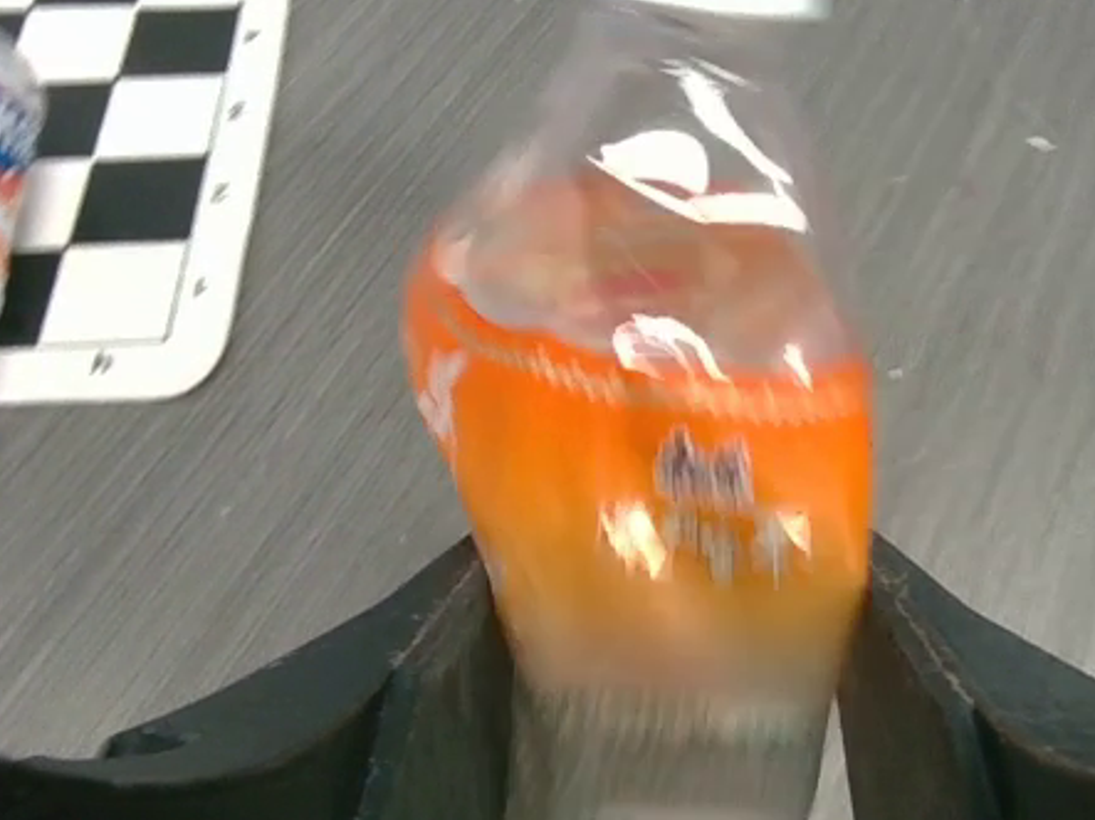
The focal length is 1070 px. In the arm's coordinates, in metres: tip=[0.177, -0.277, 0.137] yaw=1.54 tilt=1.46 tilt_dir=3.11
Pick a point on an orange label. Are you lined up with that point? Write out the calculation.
Orange label: at (661, 485)
Where the gripper would land if lowered vertically: (672, 546)
Error right in the image ≈ -0.001 m
Error up in the image ≈ -0.011 m, after correcting for the viewing angle (in raw pixels, the point is above the landing spot)
Image right, in the arm's axes = (cos(yaw), sin(yaw)) = (cos(1.54), sin(1.54)) = (0.031, 1.000)
Image up, in the arm's axes = (-sin(yaw), cos(yaw)) = (-1.000, 0.031)
Move = error right × image right + error up × image up = -0.001 × (0.031, 1.000) + (-0.011) × (-1.000, 0.031) = (0.011, -0.001) m
New position = tip + move = (0.177, -0.277) + (0.011, -0.001) = (0.188, -0.278) m
Length of the move = √(0.011² + (-0.001)²) = 0.011 m
Lined up (within 0.02 m)? 0.011 < 0.02, so yes
